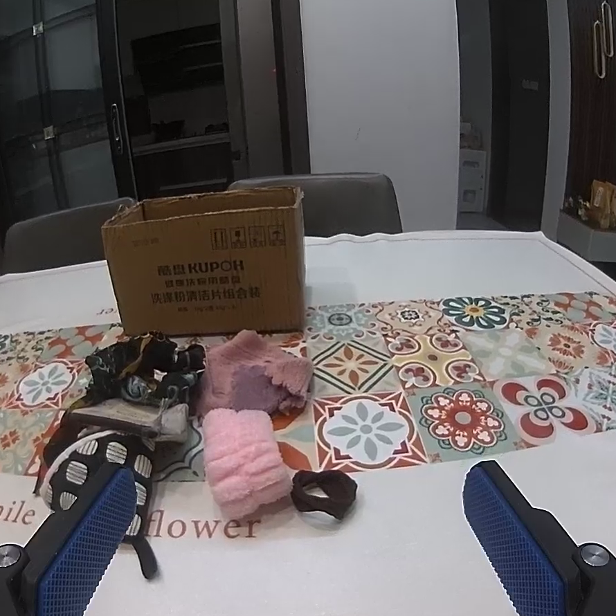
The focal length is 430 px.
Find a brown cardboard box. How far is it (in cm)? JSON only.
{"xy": [210, 263], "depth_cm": 46.6}
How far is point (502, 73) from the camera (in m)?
2.858
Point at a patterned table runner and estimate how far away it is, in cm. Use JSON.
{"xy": [417, 381], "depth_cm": 42.0}
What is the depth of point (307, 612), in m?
0.230
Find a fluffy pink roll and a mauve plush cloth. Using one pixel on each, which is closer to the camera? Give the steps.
Fluffy pink roll: pixel (248, 475), depth ≈ 27.8 cm
Mauve plush cloth: pixel (248, 372), depth ≈ 42.6 cm
Comparison: 27.8 < 42.6
Answer: fluffy pink roll
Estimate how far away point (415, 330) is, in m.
0.506
